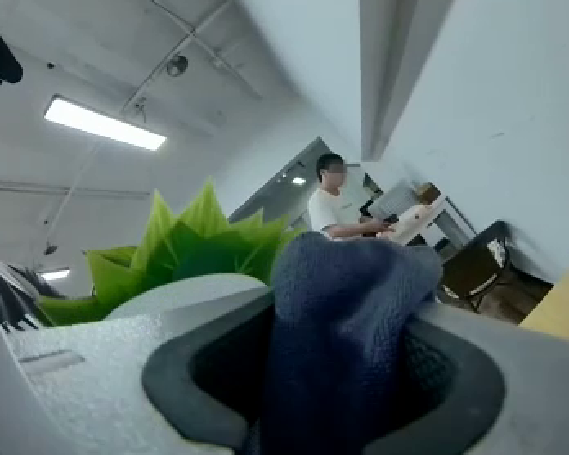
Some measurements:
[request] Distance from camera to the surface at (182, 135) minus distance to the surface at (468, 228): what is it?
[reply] Around 5.8 ft.
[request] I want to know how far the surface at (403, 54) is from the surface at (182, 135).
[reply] Around 10.7 ft.
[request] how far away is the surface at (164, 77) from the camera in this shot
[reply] Around 7.1 ft.
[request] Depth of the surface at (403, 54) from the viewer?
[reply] Around 2.3 ft.
